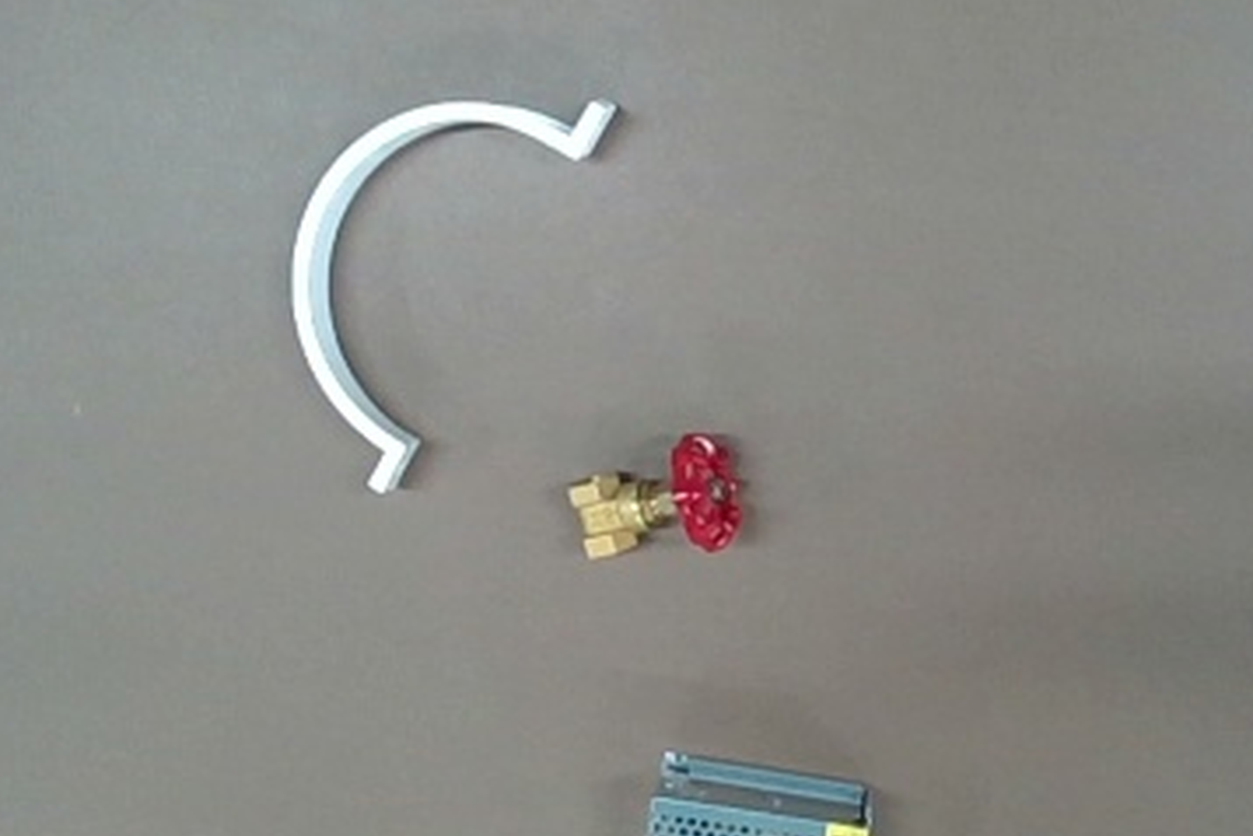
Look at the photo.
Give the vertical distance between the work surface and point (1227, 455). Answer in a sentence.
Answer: It's 0.0 cm up.
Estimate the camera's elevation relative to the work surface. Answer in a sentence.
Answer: The camera is at 61.0 cm.
